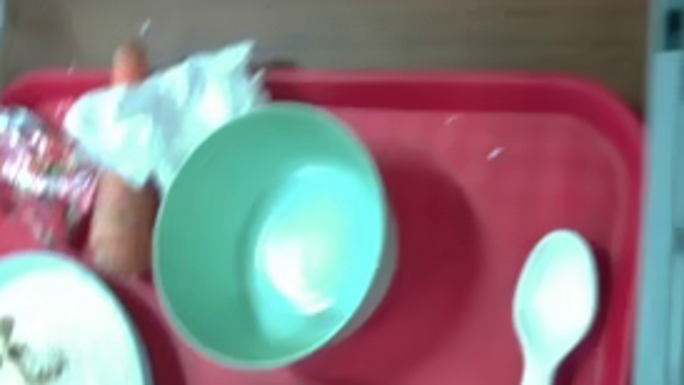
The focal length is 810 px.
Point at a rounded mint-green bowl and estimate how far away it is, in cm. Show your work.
Pixel: (270, 236)
Edge pixels: (218, 131), (324, 344)
Span in the image = sqrt((324 - 218)^2 + (344 - 131)^2) = 238 px
Real span ≈ 11.2 cm
Depth = focal length * real span / span in the image = 810 * 11.2 / 238 = 38.1 cm
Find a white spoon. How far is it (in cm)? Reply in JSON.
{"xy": [555, 298], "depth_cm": 33.5}
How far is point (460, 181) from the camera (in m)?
0.373
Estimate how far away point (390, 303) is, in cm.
37.7
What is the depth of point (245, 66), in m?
0.416
